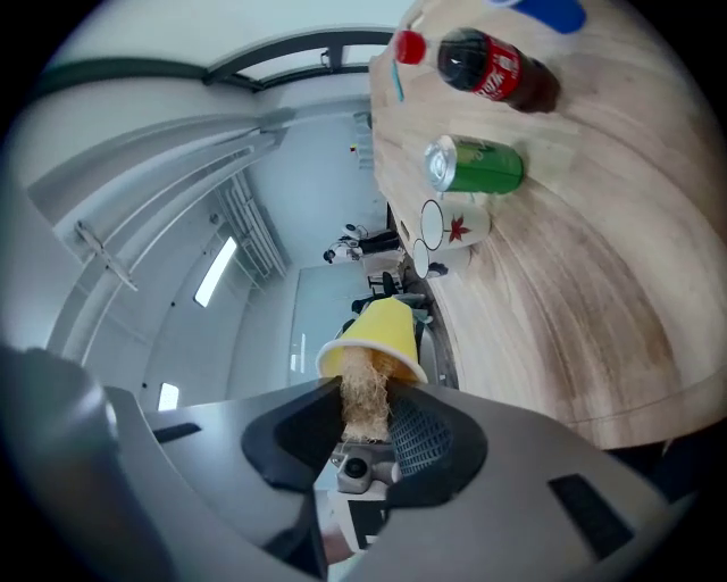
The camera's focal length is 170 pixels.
* **depth of the spot at (466,390):** 0.337 metres.
* **closer: the spot at (270,290) or the spot at (312,420):** The spot at (312,420).
* **the spot at (517,226) distance to camera:** 0.174 metres.
* **the spot at (335,229)-the spot at (458,398) closer to camera:** The spot at (458,398).
* **sensor-to-spot at (304,334) distance:** 3.145 metres.
